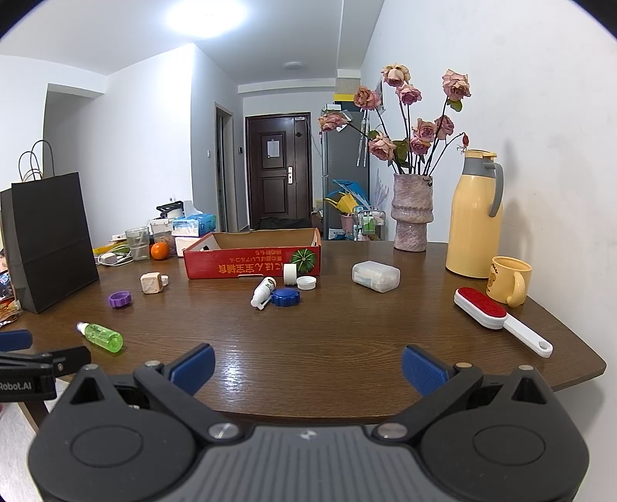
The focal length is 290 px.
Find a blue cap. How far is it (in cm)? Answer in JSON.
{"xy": [285, 297], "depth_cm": 52.4}
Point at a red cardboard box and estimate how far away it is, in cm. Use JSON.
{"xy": [252, 262], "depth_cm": 65.9}
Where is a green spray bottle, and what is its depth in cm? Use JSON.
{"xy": [101, 336], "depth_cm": 36.1}
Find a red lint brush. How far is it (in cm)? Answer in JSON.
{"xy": [489, 312], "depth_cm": 40.9}
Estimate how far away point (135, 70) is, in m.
2.372
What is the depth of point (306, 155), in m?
4.797
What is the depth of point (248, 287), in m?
0.620
